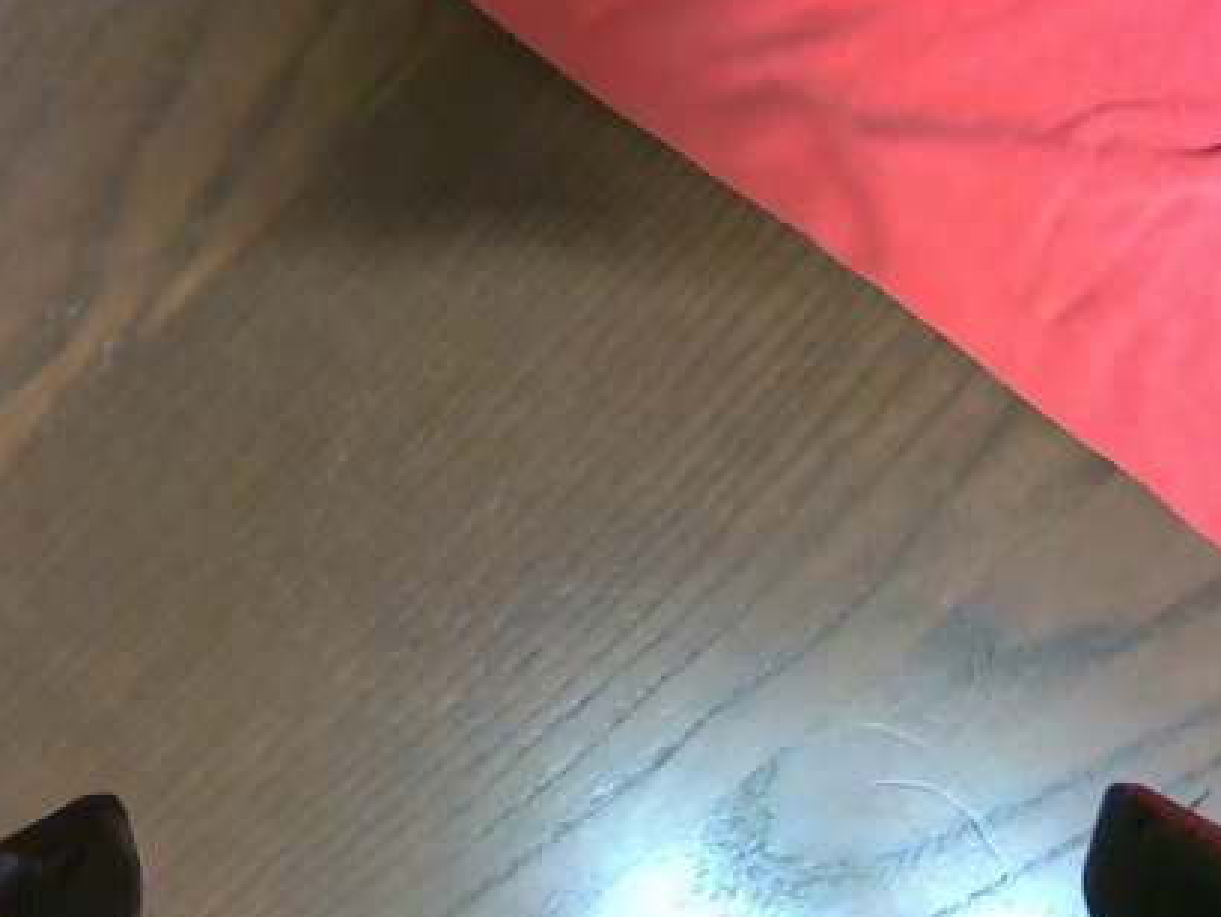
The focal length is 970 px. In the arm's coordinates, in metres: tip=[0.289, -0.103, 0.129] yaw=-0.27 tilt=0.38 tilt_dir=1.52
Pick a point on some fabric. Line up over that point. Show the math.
Fabric: at (1198, 192)
Where the gripper would land: (657, 628)
Error right in the image ≈ 0.119 m
Error up in the image ≈ 0.100 m
Image right, in the arm's axes = (cos(yaw), sin(yaw)) = (cos(-0.27), sin(-0.27)) = (0.964, -0.267)
Image up, in the arm's axes = (-sin(yaw), cos(yaw)) = (0.267, 0.964)
Move = error right × image right + error up × image up = 0.119 × (0.964, -0.267) + 0.100 × (0.267, 0.964) = (0.141, 0.065) m
Goal = tip + move = (0.289, -0.103) + (0.141, 0.065) = (0.430, -0.038) m
Length of the move = √(0.141² + 0.065²) = 0.155 m
Lined up before the move (within 0.02 m)? 0.155 ≥ 0.02, so no
